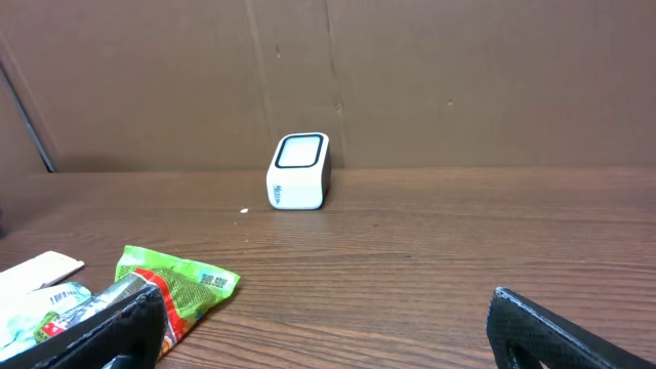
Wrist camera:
Question: Which lies at a shorter distance from the camera: the spot at pixel <180, 304> or the spot at pixel <388, 58>?
Answer: the spot at pixel <180, 304>

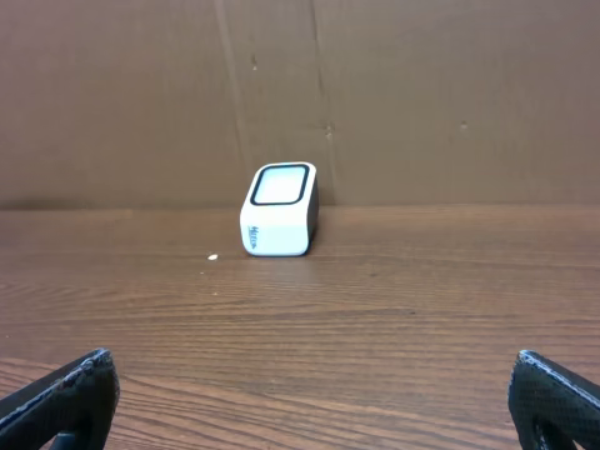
Question: Which lies at a shorter distance from the camera: the spot at pixel <89, 413> or the spot at pixel <180, 235>?
Answer: the spot at pixel <89, 413>

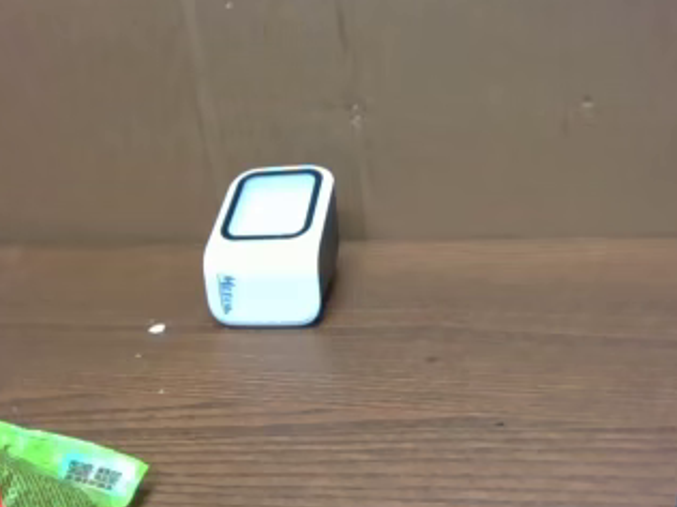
Question: Which lies at a shorter distance from the camera: the spot at pixel <61, 461> or the spot at pixel <309, 24>?
Answer: the spot at pixel <61, 461>

